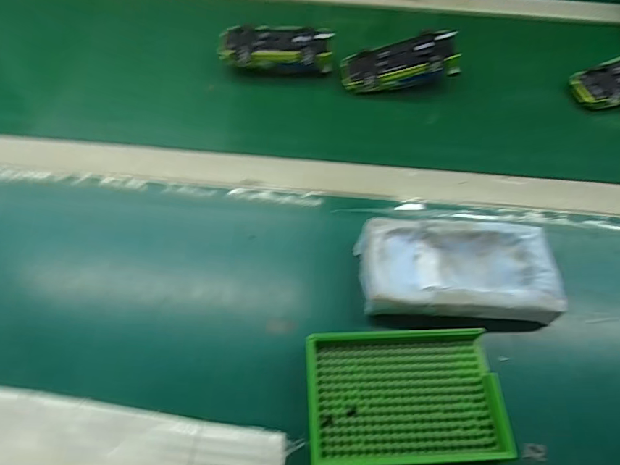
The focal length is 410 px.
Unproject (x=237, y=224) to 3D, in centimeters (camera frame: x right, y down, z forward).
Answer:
(-6.9, -0.8, 39.3)

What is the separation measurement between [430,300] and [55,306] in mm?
311

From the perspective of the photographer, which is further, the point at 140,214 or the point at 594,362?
the point at 140,214

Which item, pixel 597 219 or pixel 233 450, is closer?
pixel 233 450

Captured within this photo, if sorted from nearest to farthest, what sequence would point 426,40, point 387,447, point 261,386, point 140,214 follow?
point 387,447 → point 261,386 → point 140,214 → point 426,40

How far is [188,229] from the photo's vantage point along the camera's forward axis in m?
0.387

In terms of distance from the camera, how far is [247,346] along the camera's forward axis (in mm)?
344

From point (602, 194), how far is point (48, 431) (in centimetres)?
53.3

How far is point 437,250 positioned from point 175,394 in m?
0.247

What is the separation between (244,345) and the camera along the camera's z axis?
345 millimetres

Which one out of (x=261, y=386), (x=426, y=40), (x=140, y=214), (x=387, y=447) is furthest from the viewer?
(x=426, y=40)

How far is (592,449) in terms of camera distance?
0.308m

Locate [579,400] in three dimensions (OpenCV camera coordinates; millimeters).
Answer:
(209, 130, 321)

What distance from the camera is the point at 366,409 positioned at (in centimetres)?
30.5

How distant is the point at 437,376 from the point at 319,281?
123 mm

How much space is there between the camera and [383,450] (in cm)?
29.2

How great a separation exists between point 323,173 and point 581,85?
32.9cm

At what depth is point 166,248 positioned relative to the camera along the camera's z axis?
0.376 m

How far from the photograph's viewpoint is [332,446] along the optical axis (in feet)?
0.959

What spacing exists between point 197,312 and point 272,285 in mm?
68

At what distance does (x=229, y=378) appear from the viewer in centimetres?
33.0

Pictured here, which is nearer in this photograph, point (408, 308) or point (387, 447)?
point (387, 447)

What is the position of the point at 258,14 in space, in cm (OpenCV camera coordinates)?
(-6.5, -27.8, 52.9)
